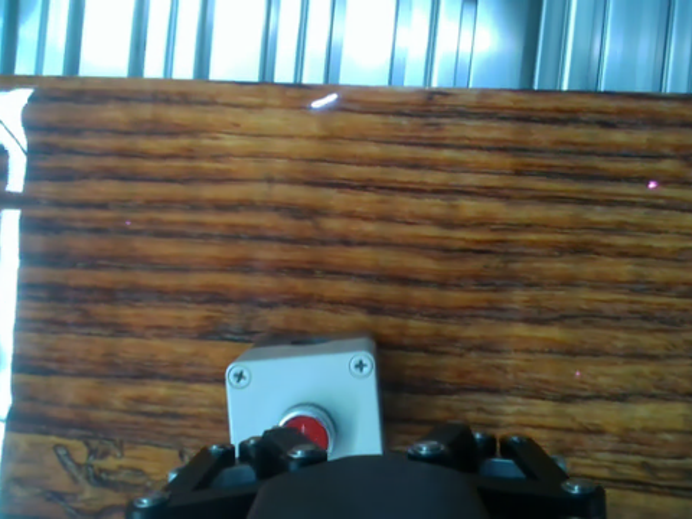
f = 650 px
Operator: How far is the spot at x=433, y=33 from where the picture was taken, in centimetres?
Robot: 38.5 cm
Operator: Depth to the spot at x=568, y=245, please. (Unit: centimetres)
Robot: 38.0 cm
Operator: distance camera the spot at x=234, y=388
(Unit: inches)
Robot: 12.3 in
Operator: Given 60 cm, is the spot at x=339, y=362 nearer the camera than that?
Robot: yep
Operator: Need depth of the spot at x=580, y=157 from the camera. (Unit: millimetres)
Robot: 378 mm
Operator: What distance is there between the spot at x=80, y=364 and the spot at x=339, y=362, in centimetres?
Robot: 18.0 cm
